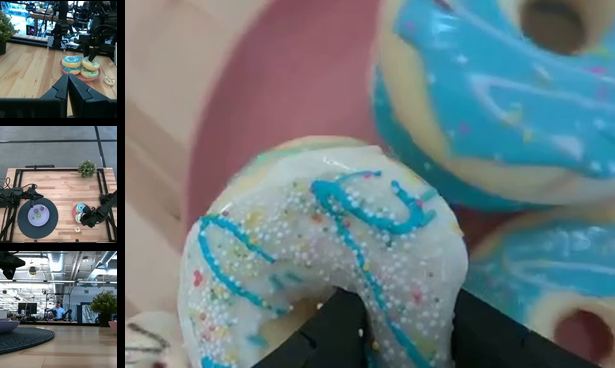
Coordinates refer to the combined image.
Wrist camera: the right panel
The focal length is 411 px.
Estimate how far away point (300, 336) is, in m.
0.073
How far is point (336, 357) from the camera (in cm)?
6.6
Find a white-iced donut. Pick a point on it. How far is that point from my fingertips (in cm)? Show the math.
Where the fingertips would meet: at (399, 293), depth ≈ 10.9 cm
White-iced donut: at (332, 247), depth ≈ 8.5 cm
Forward = object depth − fingertip depth = 8.5 − 10.9 = -2.4 cm
Right of the fingertips ≈ -1.6 cm
Down from the fingertips ≈ -1.4 cm
Distance = √(forward² + right² + down²) = √((-2.4)² + (-1.6)² + (-1.4)²) = 3.2 cm
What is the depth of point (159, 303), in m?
0.185
